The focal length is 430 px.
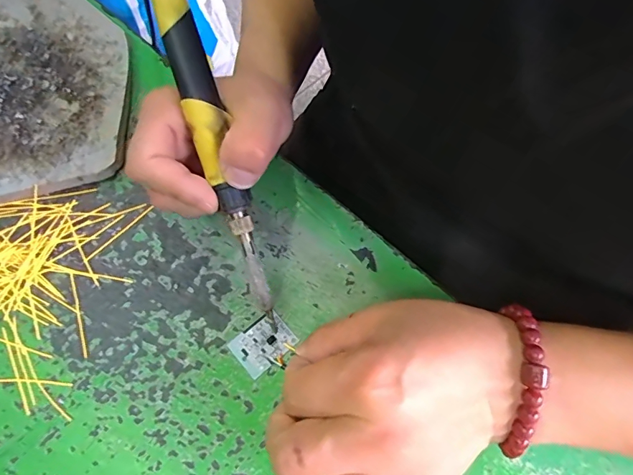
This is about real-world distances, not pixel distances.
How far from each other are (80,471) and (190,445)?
5.4cm

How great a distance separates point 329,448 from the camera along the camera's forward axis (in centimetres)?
16.7

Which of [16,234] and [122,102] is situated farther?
[122,102]

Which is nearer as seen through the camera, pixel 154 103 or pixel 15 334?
pixel 154 103

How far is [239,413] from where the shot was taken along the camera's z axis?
222 millimetres

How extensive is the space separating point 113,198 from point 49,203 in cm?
3.9

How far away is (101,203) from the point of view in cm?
27.7

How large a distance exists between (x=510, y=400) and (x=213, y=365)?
148 millimetres

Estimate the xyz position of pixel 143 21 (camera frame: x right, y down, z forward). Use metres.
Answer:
(-0.275, -0.344, 0.677)

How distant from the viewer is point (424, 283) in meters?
0.254

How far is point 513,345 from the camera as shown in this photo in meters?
0.187

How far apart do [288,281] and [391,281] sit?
2.41 inches

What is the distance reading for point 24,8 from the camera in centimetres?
33.4

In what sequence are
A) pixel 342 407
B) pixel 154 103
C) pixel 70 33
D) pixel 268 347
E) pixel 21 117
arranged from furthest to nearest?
pixel 70 33 > pixel 21 117 > pixel 268 347 > pixel 154 103 > pixel 342 407

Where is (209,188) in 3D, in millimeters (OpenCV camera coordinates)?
(-53, -24, 209)

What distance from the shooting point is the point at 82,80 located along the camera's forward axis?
307 millimetres

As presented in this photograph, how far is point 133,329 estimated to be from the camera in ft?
0.790

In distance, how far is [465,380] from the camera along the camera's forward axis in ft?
0.585

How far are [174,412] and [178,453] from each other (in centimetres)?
1.9

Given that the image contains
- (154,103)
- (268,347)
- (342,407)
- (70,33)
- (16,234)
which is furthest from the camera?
(70,33)

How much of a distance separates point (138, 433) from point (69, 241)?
125 mm

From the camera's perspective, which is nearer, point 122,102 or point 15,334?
point 15,334

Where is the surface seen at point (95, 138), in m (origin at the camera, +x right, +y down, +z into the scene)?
(-0.147, -0.066, 0.284)
